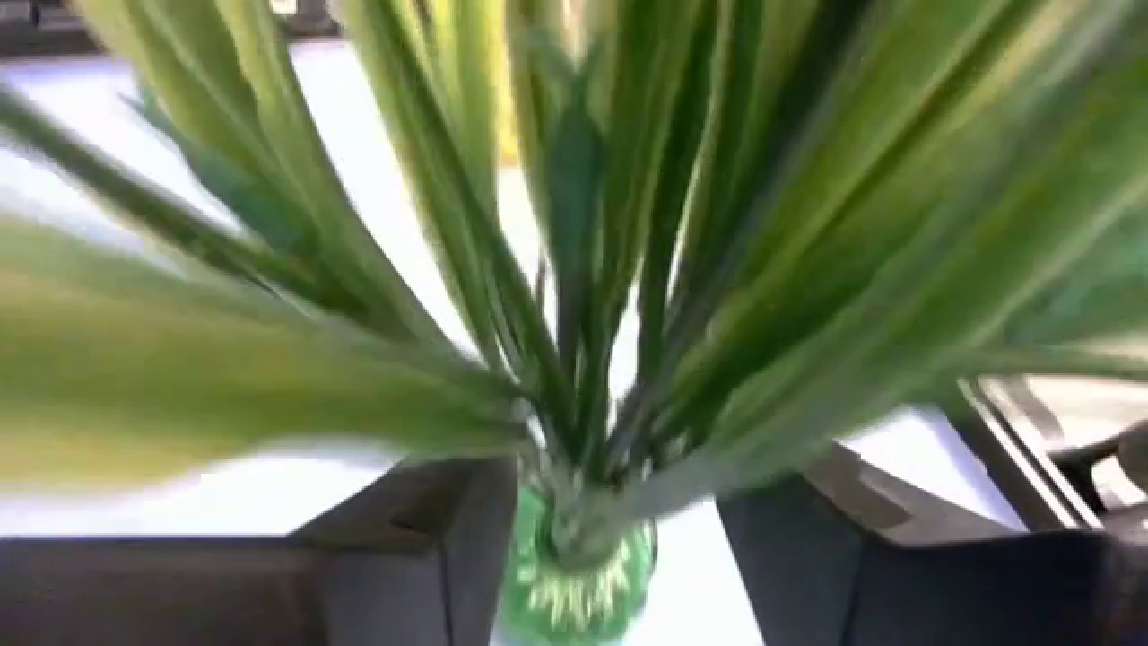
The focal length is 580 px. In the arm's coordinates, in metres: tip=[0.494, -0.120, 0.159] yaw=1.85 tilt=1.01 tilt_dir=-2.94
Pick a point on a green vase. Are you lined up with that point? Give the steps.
Green vase: at (567, 607)
Spot straight below the gripper: (626, 416)
Gap right in the picture ≈ 0.001 m
Gap up in the picture ≈ -0.014 m
Picture right, in the arm's axes = (cos(yaw), sin(yaw)) = (cos(1.85), sin(1.85)) = (-0.276, 0.961)
Picture up, in the arm's axes = (-sin(yaw), cos(yaw)) = (-0.961, -0.276)
Move = gap right × picture right + gap up × picture up = 0.001 × (-0.276, 0.961) + (-0.014) × (-0.961, -0.276) = (0.013, 0.005) m
Goal = tip + move = (0.494, -0.120) + (0.013, 0.005) = (0.507, -0.115) m
Distance to move = √(0.013² + 0.005²) = 0.014 m
Lined up (within 0.02 m)? 0.014 < 0.02, so yes
